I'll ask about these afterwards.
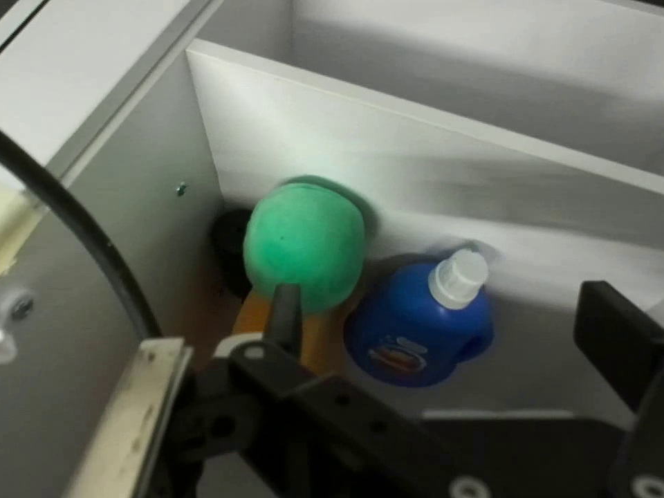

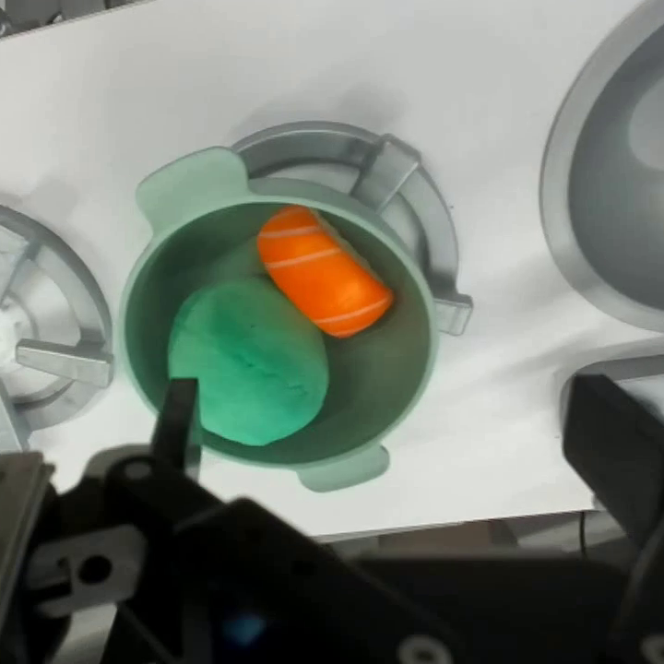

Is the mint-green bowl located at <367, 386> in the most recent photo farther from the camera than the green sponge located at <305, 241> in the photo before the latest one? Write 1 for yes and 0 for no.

1

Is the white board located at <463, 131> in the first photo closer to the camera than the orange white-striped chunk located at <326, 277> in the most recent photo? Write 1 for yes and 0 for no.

1

